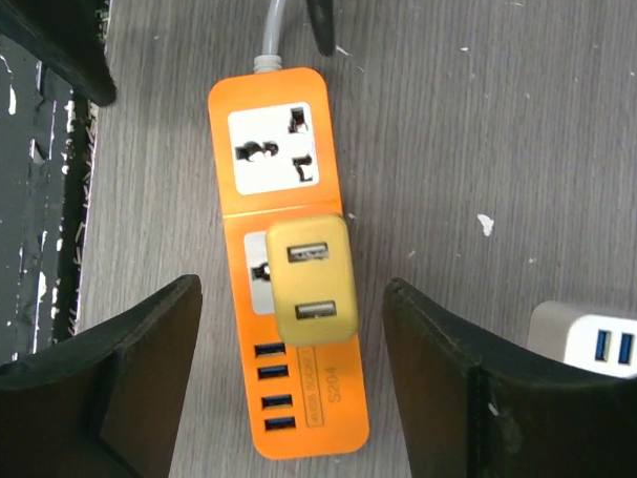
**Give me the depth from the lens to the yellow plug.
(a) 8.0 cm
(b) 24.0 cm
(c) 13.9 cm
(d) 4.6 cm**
c

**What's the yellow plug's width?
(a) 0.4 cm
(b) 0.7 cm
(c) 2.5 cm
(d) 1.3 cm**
c

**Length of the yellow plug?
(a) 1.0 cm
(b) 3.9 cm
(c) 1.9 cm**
b

